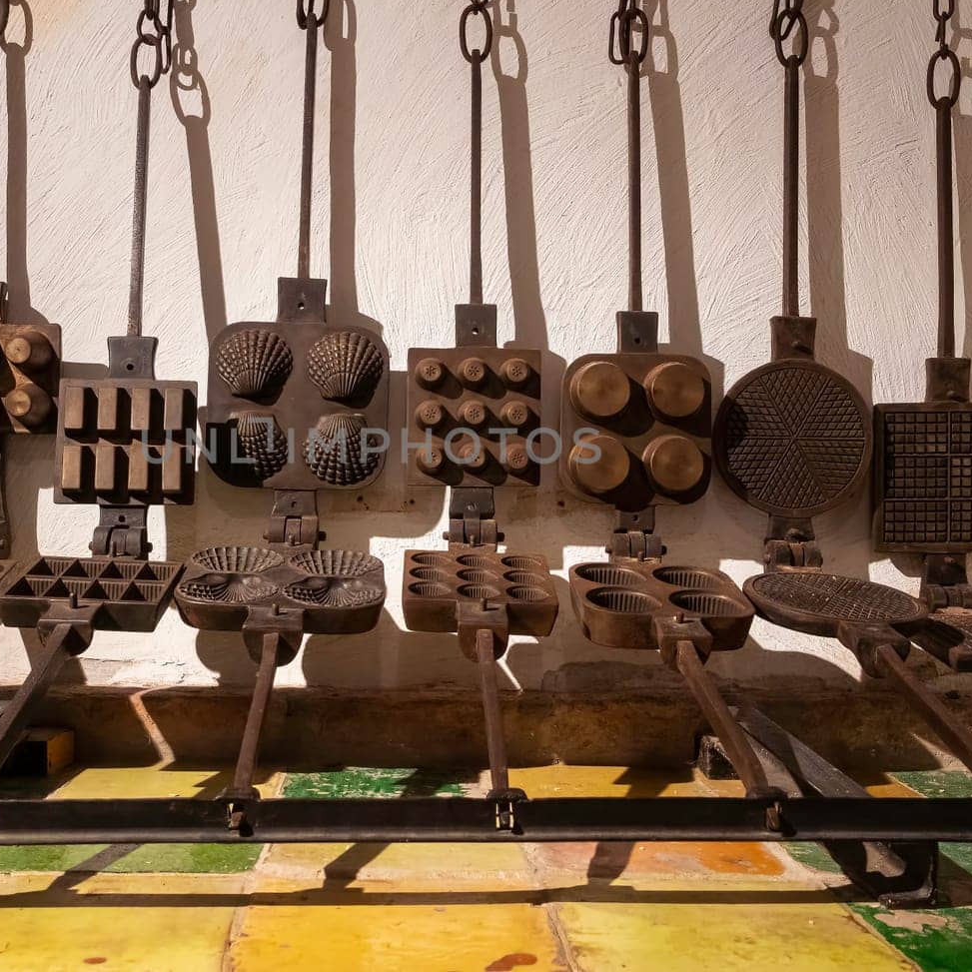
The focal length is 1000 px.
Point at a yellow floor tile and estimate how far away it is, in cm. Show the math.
Pixel: (156, 783)
Edges: (52, 795), (277, 780)
Size in the image = sqrt((277 - 52)^2 + (795 - 780)^2) = 225 px
True size: about 19.6 cm
Distance = focal length * true size / size in the image = 1000 * 19.6 / 225 = 87.1 cm
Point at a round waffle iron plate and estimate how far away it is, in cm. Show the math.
Pixel: (831, 602)
Edges: (745, 593), (927, 615)
Size in the image = sqrt((927 - 745)^2 + (615 - 593)^2) = 183 px
True size: about 15.4 cm
Distance = focal length * true size / size in the image = 1000 * 15.4 / 183 = 84.2 cm
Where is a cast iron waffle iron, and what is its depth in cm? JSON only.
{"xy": [290, 447], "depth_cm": 91.8}
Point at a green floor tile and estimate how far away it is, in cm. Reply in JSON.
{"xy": [127, 859], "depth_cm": 74.6}
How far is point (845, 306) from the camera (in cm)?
94.9
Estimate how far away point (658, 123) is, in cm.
94.9
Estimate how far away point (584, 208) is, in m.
0.947
